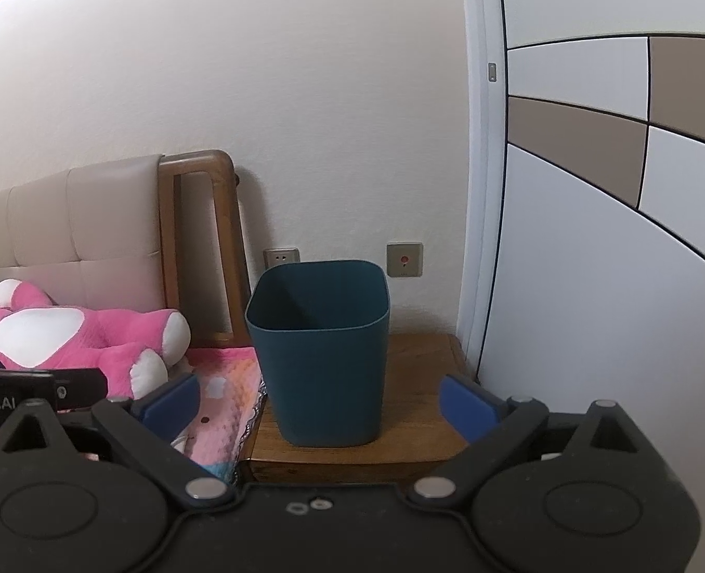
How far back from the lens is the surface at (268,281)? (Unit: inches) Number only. 27.3
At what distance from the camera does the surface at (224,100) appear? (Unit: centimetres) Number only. 71.8
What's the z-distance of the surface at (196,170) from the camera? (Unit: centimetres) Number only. 71.4
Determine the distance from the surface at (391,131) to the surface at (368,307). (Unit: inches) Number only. 14.6
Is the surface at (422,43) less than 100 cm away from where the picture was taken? yes
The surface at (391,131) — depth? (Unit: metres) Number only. 0.765
